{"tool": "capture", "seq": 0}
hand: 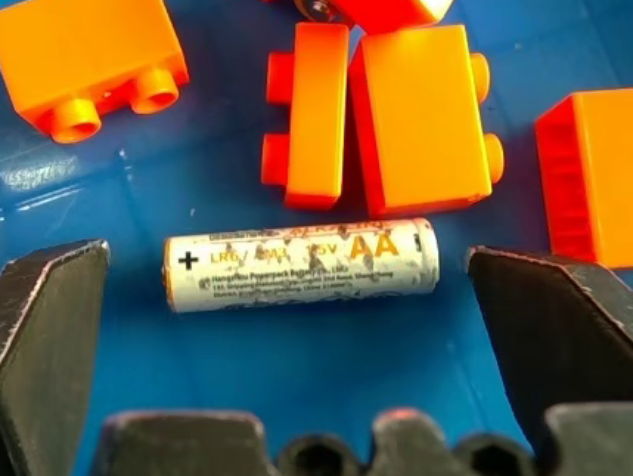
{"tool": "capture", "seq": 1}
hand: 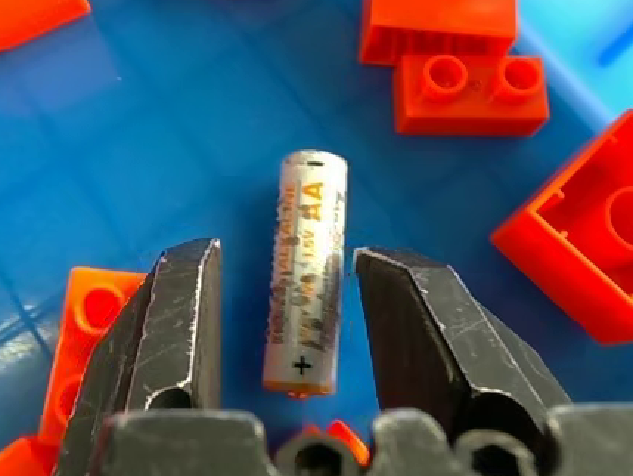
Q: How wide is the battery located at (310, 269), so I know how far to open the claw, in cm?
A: 1.3
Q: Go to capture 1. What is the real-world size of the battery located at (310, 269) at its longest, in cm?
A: 4.9
